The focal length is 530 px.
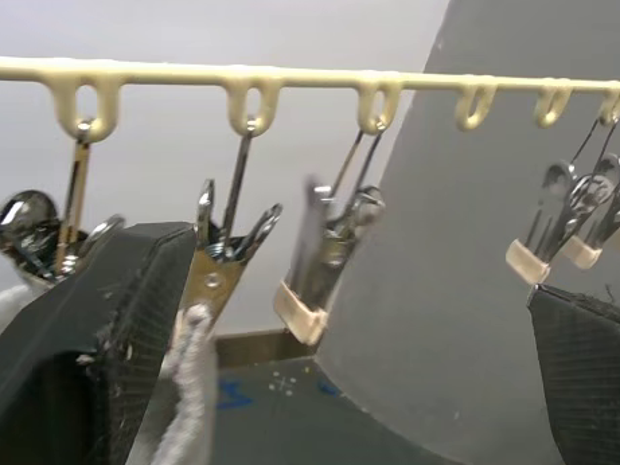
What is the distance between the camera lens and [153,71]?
12.4 cm

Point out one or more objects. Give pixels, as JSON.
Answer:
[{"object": "clips", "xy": [227, 239]}]

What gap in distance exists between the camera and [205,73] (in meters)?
0.131

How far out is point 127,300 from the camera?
0.071 meters

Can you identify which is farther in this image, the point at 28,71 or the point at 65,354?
the point at 28,71

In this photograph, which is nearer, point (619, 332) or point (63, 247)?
point (619, 332)

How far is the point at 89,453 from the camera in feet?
0.220

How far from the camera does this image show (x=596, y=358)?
3.10 inches

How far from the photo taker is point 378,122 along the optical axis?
0.568 feet

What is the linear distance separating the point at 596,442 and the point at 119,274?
2.94 inches

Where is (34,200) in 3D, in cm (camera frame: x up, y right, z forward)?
(0.9, -8.2, 16.0)

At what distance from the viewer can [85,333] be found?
64mm

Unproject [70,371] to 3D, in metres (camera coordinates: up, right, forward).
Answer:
(-0.017, -0.028, 0.063)

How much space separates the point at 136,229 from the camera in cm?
9.5

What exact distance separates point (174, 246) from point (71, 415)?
0.034 meters

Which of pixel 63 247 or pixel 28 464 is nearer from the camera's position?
pixel 28 464
